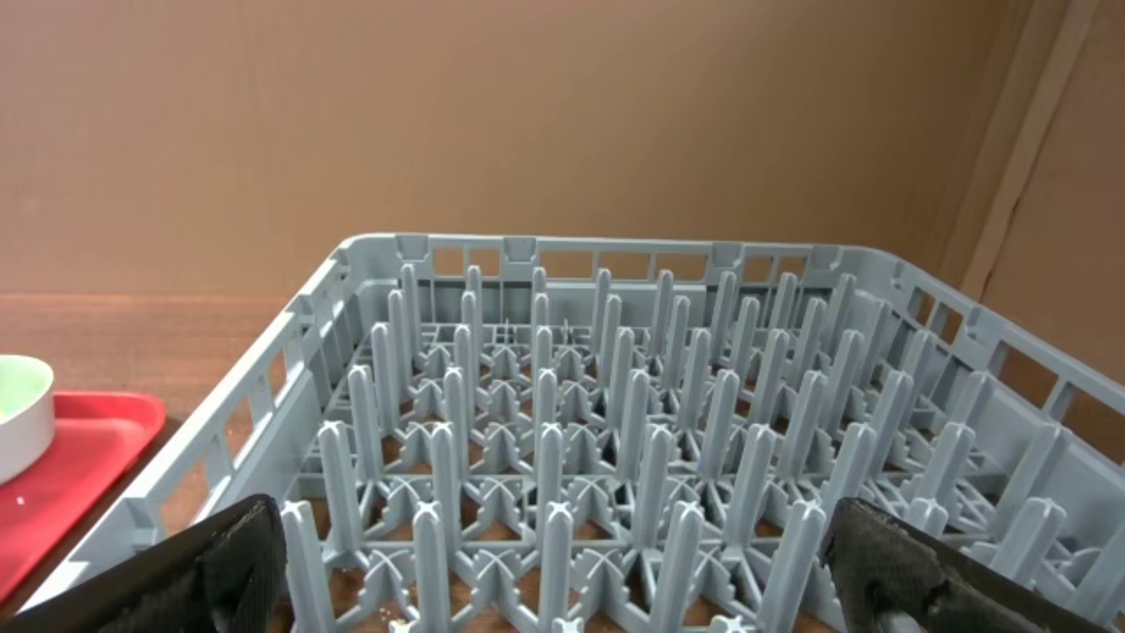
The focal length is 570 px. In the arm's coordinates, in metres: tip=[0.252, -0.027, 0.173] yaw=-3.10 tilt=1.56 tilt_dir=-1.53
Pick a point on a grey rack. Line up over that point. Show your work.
Grey rack: at (614, 459)
Where the gripper would land: below the image
Error right in the image ~ 0.046 m
Error up in the image ~ 0.244 m
Image right, in the arm's axes = (cos(yaw), sin(yaw)) = (cos(-3.10), sin(-3.10)) = (-0.999, -0.042)
Image up, in the arm's axes = (-sin(yaw), cos(yaw)) = (0.042, -0.999)
Move = error right * image right + error up * image up = 0.046 * (-0.999, -0.042) + 0.244 * (0.042, -0.999) = (-0.036, -0.246) m
Goal = tip + move = (0.252, -0.027) + (-0.036, -0.246) = (0.216, -0.273) m
Length of the move = sqrt((-0.036)**2 + (-0.246)**2) = 0.249 m
Lined up before moving (within 0.02 m)? 0.249 >= 0.02, so no
